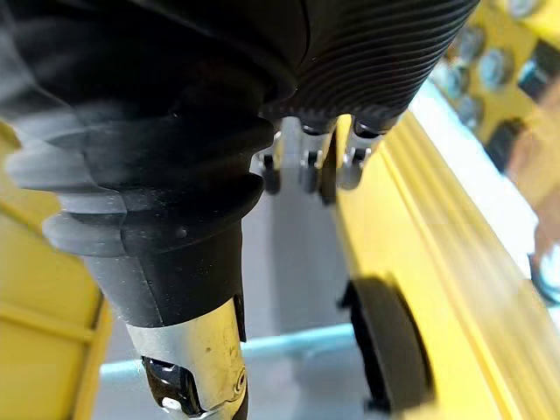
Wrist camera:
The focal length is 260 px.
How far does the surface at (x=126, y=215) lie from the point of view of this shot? 6.0 centimeters
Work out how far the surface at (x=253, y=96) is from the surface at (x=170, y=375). 9.3 centimeters
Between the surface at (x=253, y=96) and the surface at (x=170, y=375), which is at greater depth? the surface at (x=170, y=375)
